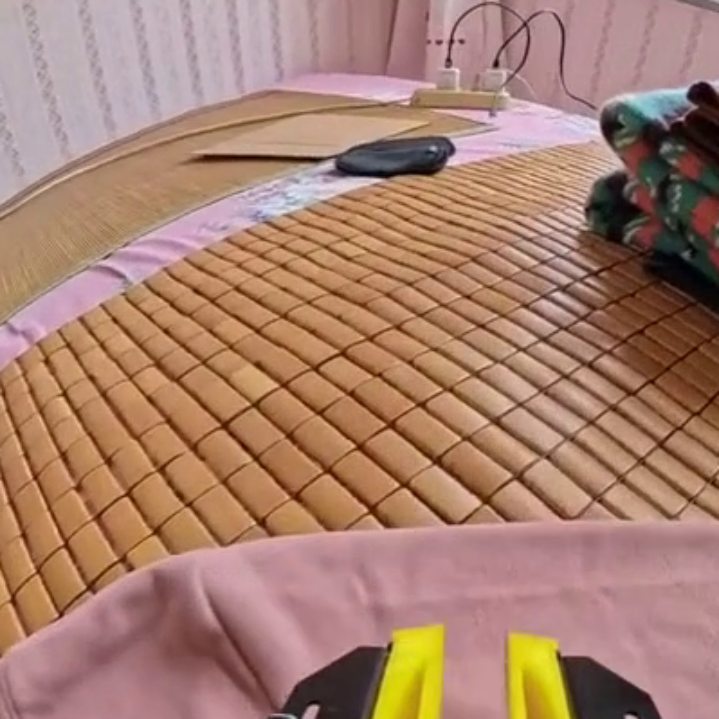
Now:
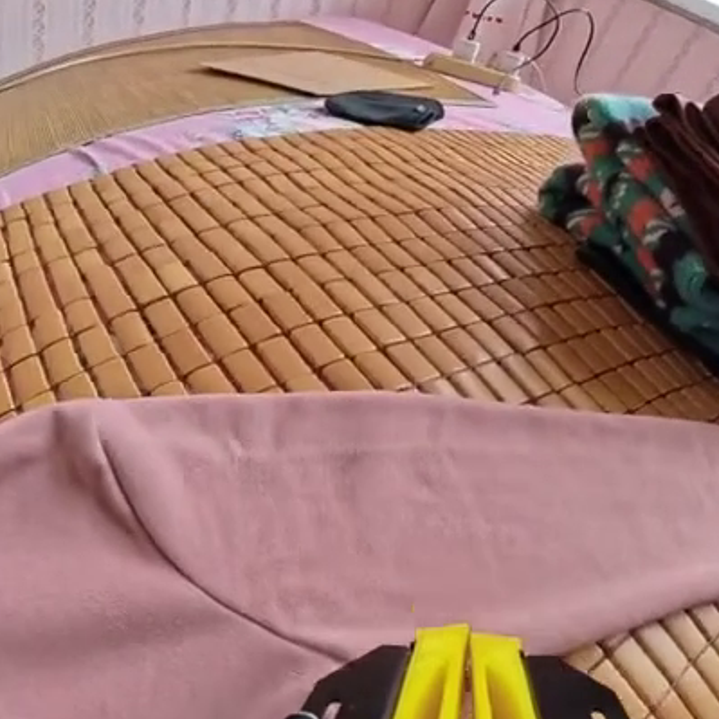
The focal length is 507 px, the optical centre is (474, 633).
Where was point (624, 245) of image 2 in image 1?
[692, 250]
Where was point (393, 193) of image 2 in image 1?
[442, 244]
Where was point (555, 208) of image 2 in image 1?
[606, 223]
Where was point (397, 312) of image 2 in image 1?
[495, 375]
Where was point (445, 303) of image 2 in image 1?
[539, 354]
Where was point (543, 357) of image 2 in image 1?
[654, 393]
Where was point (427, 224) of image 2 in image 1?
[489, 269]
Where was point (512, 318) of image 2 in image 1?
[609, 355]
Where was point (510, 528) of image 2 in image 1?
[680, 597]
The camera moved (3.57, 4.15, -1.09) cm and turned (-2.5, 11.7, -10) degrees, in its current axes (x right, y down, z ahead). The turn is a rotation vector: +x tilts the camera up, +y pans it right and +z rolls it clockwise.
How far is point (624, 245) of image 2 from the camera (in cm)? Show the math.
Match in image 1: (692, 250)
Lens distortion: too large to triangulate
Depth by eye ≈ 37.9 cm
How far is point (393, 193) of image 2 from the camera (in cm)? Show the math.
Match in image 1: (442, 244)
Lens distortion: too large to triangulate
Depth by eye ≈ 37.2 cm
